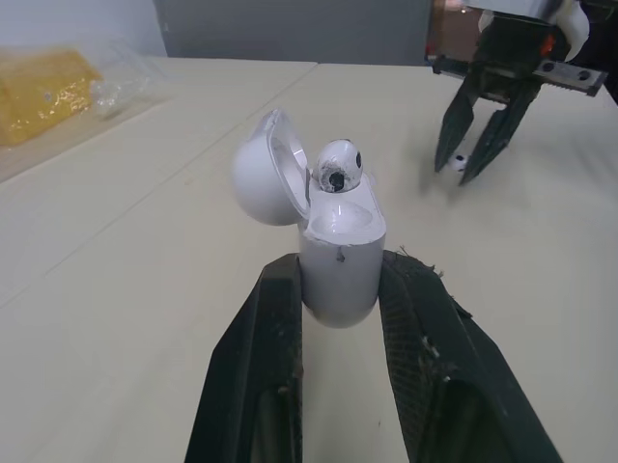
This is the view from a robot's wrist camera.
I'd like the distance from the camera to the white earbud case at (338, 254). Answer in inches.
3.1in
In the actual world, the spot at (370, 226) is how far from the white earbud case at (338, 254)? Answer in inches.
0.4in
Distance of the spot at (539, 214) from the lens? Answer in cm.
26.1cm
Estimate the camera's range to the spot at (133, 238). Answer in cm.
27.1cm
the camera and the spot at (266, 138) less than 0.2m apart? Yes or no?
yes
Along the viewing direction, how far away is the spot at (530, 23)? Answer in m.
0.217m
